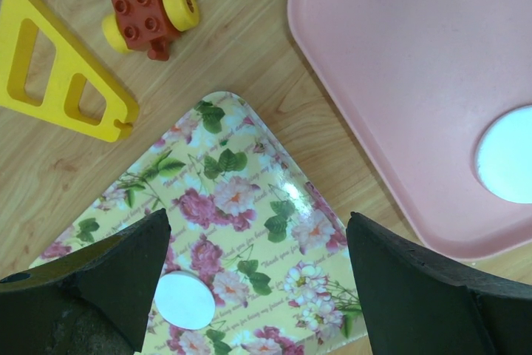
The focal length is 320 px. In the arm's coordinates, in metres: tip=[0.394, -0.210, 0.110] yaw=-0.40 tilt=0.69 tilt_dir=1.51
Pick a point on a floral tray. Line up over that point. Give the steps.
Floral tray: at (258, 240)
Going straight down, the gripper lands at: (290, 175)
Offset right in the picture ≈ -0.024 m
Offset up in the picture ≈ -0.056 m
Picture right, in the arm's axes = (cos(yaw), sin(yaw)) = (cos(-0.40), sin(-0.40)) = (0.921, -0.389)
Picture up, in the arm's axes = (-sin(yaw), cos(yaw)) = (0.389, 0.921)
Move = offset right × picture right + offset up × picture up = -0.024 × (0.921, -0.389) + (-0.056) × (0.389, 0.921) = (-0.044, -0.042) m
Goal = tip + move = (0.394, -0.210) + (-0.044, -0.042) = (0.350, -0.252) m
Distance to move = √((-0.044)² + (-0.042)²) = 0.061 m
Lined up to begin with (within 0.02 m)? 0.061 ≥ 0.02, so no
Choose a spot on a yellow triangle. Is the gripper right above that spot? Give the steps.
Yellow triangle: at (25, 18)
Going straight down, the gripper lands at: (290, 175)
Offset right in the picture ≈ -0.200 m
Offset up in the picture ≈ 0.110 m
Picture right, in the arm's axes = (cos(yaw), sin(yaw)) = (cos(-0.40), sin(-0.40)) = (0.921, -0.389)
Picture up, in the arm's axes = (-sin(yaw), cos(yaw)) = (0.389, 0.921)
Move = offset right × picture right + offset up × picture up = -0.200 × (0.921, -0.389) + 0.110 × (0.389, 0.921) = (-0.141, 0.179) m
Goal = tip + move = (0.394, -0.210) + (-0.141, 0.179) = (0.253, -0.031) m
Distance to move = √((-0.141)² + 0.179²) = 0.228 m
Lined up (within 0.02 m)? 0.228 ≥ 0.02, so no
